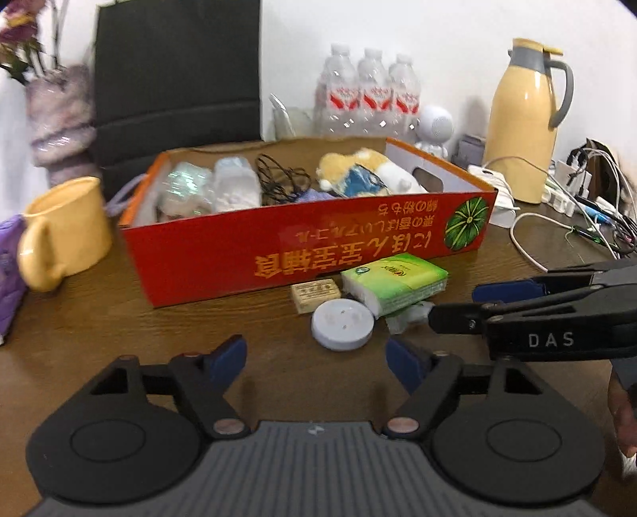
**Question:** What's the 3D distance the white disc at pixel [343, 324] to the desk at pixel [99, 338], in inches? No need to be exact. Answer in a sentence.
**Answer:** The desk lies at a distance from the white disc of about 7 inches.

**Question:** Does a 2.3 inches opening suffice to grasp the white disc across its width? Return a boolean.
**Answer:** True

